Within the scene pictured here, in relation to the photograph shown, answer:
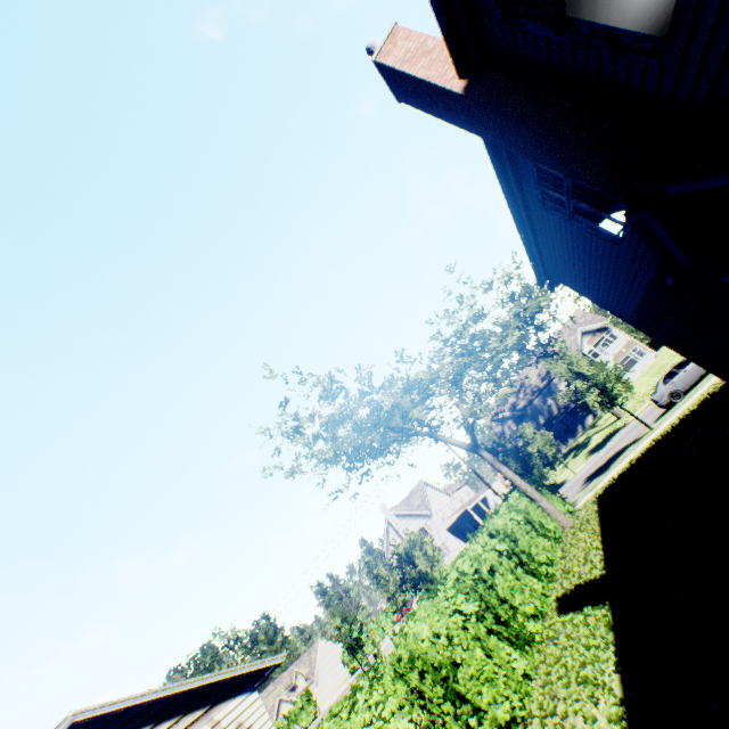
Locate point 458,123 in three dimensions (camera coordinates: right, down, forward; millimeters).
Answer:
(1588, -4071, 6160)

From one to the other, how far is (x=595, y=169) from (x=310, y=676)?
83.3 meters

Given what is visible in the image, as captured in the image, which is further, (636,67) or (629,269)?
(629,269)

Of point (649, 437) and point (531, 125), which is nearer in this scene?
point (531, 125)

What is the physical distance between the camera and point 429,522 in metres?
53.0

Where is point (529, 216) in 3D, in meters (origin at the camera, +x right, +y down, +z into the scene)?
(4.35, -3.90, 9.64)

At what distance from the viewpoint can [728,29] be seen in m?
2.98

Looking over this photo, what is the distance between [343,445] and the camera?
71.5 feet

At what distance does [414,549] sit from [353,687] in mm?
25116

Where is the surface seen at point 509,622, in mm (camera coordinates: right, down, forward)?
(3580, 6359, 8984)

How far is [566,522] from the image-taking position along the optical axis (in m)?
16.2

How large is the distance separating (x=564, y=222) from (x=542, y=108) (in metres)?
4.61

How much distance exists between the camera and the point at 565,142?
184 inches

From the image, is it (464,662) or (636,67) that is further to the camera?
(464,662)

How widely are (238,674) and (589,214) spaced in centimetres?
2049

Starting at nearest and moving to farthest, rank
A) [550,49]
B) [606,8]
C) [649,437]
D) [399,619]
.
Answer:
[550,49] < [606,8] < [649,437] < [399,619]

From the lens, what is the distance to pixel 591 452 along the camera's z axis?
3534cm

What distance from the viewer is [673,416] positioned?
20.0 meters

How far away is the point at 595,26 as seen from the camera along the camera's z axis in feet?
12.9

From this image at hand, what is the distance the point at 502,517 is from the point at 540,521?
252 cm

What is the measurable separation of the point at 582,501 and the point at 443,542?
3475 centimetres

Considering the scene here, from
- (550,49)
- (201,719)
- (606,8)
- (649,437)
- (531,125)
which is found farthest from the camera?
(649,437)

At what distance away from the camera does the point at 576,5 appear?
5.71 meters
